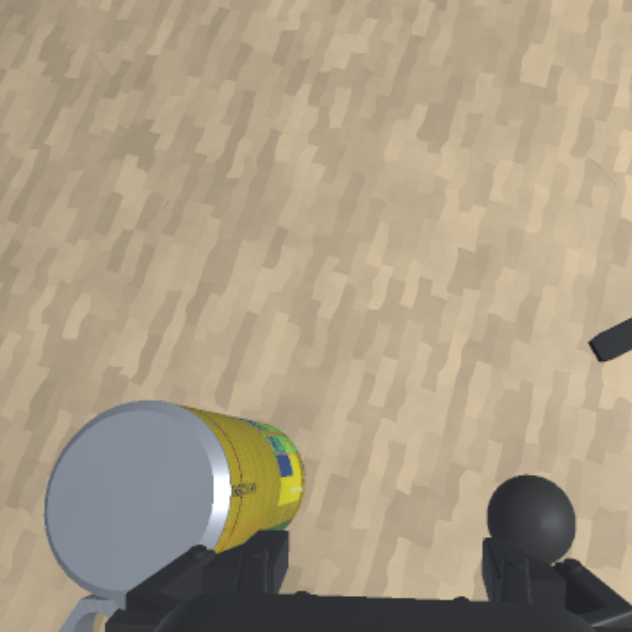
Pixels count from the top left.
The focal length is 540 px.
Q: How far do I shift left or right to line up with the nut?
a. 157 mm left
b. 157 mm right
A: a
Q: The gripper needs to line up with the plug; what side-to-side move does that take?
a. 131 mm right
b. 131 mm left
A: a
Q: In a straight line, how far is the ball from the fingertips?
a. 218 mm
b. 108 mm
A: b
